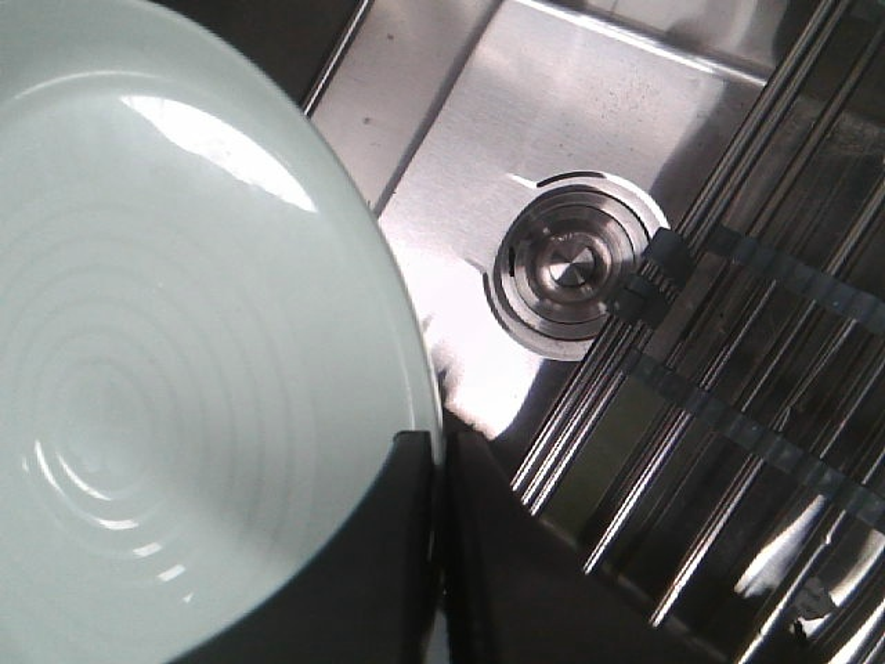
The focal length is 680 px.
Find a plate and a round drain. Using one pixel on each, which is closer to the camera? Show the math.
Plate: pixel (213, 358), depth ~ 16.4 cm
Round drain: pixel (578, 238), depth ~ 49.7 cm
Depths: 16.4 < 49.7
Closer to the camera: plate
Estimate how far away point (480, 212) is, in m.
0.530
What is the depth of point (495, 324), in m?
0.511
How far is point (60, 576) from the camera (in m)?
0.177
